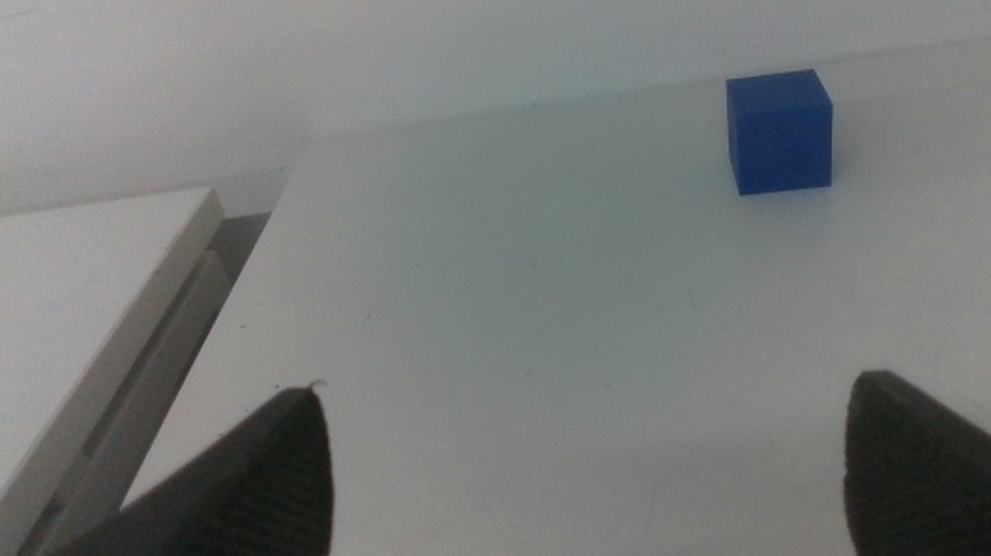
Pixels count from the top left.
(1) Please work out how wide the blue cube is.
Solution: around 2.1 in
(2) Estimate the distance between the camera and the blue cube.
Solution: around 17.6 in
(3) At what distance from the camera does the white ledge appear?
Solution: around 19.0 in
